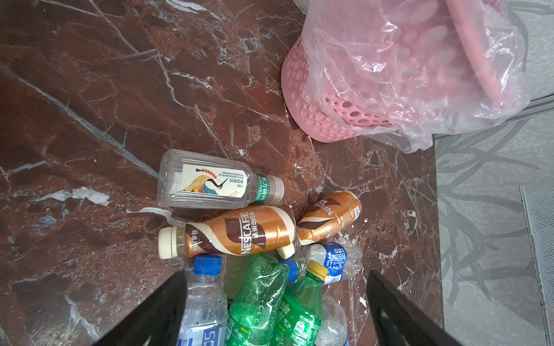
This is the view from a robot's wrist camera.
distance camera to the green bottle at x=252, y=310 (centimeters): 22.9
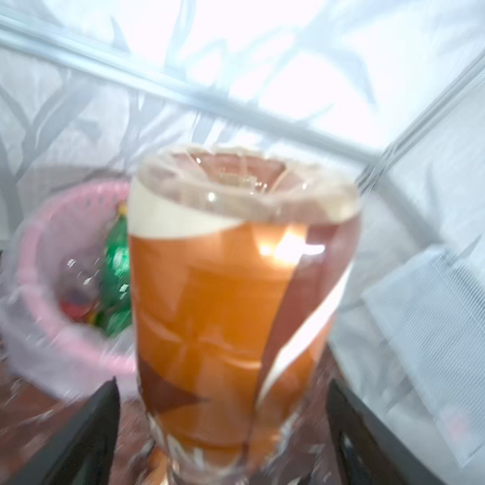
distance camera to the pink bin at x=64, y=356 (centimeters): 27.3
